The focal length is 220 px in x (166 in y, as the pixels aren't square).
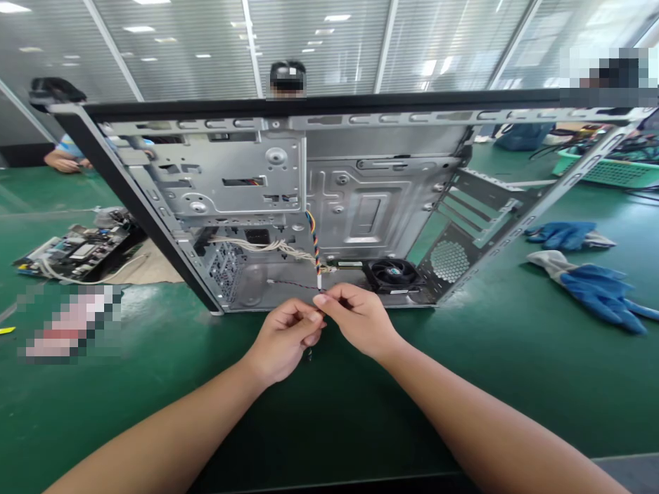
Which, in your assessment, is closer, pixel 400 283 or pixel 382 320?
pixel 382 320

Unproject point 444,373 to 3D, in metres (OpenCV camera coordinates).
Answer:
(0.114, 0.172, 0.242)

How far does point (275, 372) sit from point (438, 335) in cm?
26.4

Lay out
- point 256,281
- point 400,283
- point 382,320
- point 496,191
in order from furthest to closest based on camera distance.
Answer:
point 256,281 > point 400,283 > point 496,191 > point 382,320

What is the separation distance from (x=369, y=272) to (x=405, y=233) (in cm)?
13.4

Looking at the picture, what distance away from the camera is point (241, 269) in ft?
1.510

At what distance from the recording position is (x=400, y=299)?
0.424 meters

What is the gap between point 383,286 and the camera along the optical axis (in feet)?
1.275

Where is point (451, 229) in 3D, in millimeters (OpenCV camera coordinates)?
(188, -35, 386)

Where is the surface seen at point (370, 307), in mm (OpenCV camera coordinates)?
(45, 93, 264)

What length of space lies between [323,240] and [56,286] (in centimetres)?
64.2

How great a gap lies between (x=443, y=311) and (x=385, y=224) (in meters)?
0.230

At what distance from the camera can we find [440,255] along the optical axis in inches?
16.40

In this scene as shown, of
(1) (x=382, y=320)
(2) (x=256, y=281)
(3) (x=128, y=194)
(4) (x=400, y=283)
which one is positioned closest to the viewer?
(3) (x=128, y=194)

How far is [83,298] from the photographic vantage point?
464 mm

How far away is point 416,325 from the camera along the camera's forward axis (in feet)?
1.298

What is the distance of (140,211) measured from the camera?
0.182 metres

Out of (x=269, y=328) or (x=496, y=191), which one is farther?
(x=496, y=191)

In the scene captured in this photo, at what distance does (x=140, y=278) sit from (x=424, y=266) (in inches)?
23.75

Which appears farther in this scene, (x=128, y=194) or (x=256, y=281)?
(x=256, y=281)

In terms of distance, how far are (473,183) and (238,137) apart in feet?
1.041

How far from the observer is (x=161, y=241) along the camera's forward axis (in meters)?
0.213

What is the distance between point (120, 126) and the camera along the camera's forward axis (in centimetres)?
13.2
